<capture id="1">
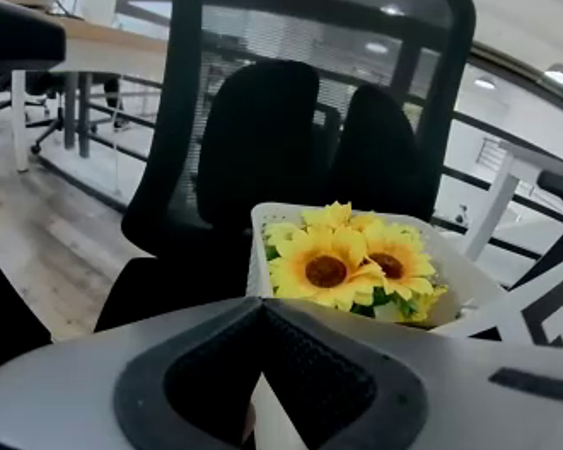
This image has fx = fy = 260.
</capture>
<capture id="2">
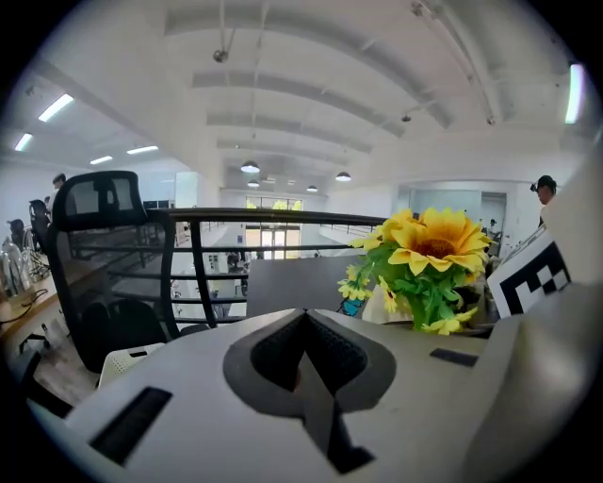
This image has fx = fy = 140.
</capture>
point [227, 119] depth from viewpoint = 3071 mm
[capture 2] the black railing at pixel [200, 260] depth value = 748 mm
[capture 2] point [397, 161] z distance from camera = 3867 mm
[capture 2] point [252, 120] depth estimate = 3276 mm
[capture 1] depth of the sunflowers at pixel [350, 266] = 220 mm
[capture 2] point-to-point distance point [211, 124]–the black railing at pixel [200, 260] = 4754 mm
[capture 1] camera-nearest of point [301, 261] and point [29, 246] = Point [301, 261]
